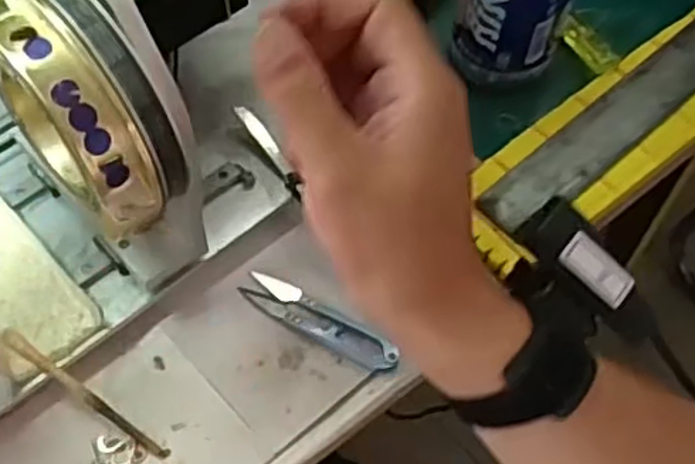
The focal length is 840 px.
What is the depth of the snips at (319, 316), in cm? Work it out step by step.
Edge pixels: (250, 277), (397, 366)
Real size ≈ 10.0 cm
Size in the image = sqrt((397 - 250)^2 + (366 - 277)^2) = 172 px
Distance = focal length * real size / size in the image = 840 * 10.0 / 172 = 48.8 cm
